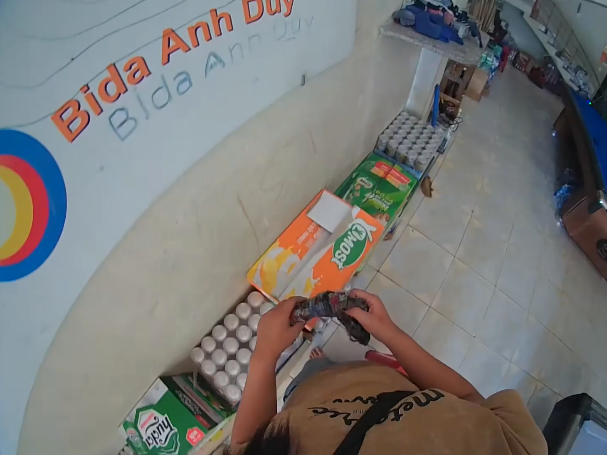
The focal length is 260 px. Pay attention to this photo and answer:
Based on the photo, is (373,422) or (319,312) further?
(319,312)

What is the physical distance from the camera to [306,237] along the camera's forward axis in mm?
850

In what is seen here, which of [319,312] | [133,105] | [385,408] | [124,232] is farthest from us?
[319,312]

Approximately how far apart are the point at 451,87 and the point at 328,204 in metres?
1.68

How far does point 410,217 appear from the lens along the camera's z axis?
5.266ft

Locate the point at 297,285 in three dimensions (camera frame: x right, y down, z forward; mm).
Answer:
(-18, 173, 751)

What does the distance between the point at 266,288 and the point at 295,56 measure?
635mm

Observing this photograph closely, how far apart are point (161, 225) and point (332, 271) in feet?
1.81

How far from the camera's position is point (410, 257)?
149.6 cm

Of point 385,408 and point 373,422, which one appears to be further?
point 385,408

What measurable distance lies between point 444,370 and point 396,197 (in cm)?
79.8

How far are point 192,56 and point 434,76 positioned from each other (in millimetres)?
1244

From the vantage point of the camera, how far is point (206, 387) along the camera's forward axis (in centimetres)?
80.0

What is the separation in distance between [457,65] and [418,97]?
76.8cm

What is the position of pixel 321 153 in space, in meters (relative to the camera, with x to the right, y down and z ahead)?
(0.054, -0.228, 0.758)

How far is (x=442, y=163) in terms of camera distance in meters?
1.82

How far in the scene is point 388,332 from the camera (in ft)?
1.35

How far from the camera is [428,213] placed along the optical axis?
1618 millimetres

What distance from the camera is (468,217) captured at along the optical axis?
1563mm

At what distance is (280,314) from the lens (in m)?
0.46

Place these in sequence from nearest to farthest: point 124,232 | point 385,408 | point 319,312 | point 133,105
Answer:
point 133,105, point 385,408, point 124,232, point 319,312

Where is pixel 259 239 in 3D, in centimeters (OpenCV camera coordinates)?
(-12.9, 3.4, 74.2)
